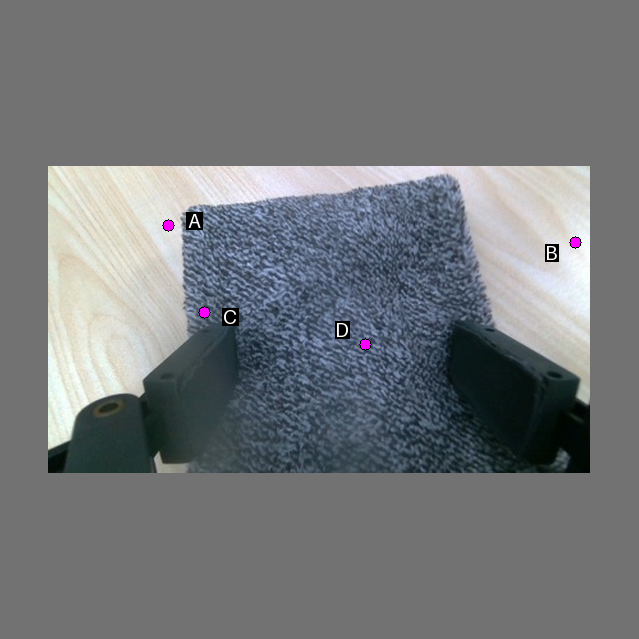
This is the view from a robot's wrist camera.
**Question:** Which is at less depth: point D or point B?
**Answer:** Going with point D.

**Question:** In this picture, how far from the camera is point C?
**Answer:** Approximately 9.2 centimetres.

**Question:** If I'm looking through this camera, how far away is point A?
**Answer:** Close to 13.5 centimetres.

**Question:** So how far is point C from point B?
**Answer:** Just about 16.1 centimetres.

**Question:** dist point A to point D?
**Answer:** I'd say 11.4 centimetres.

